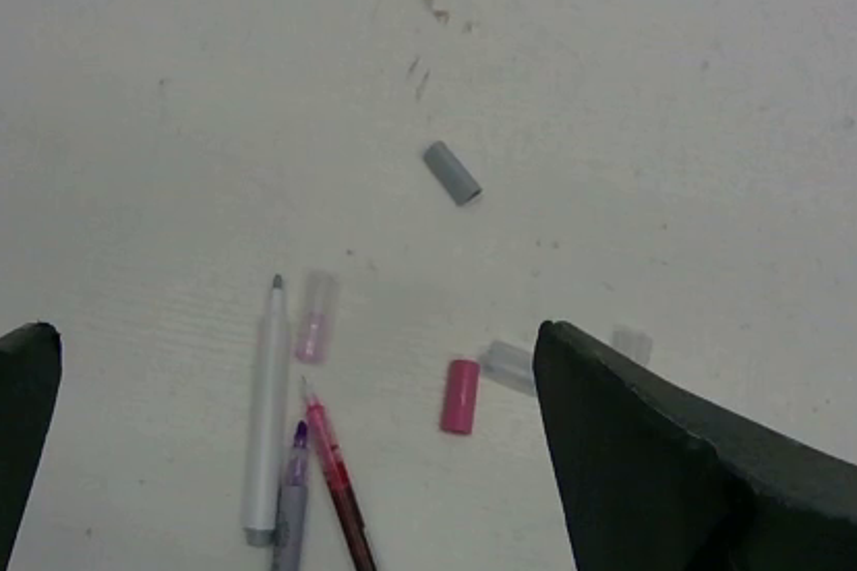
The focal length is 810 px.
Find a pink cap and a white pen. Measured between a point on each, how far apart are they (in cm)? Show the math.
Pink cap: at (460, 379), depth ≈ 34.2 cm
White pen: at (272, 352), depth ≈ 34.4 cm
Gap across the image ≈ 8.1 cm
Depth gap = 34.4 - 34.2 = 0.2 cm
Distance = sqrt(gap across the image^2 + depth gap^2) = sqrt(8.1^2 + 0.2^2) = 8.1 cm
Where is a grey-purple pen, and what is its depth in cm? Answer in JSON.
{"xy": [290, 514], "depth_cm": 32.1}
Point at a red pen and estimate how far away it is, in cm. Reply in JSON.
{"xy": [319, 425], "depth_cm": 33.5}
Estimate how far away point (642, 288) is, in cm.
36.3
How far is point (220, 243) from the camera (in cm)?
36.4
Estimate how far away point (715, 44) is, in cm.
40.5
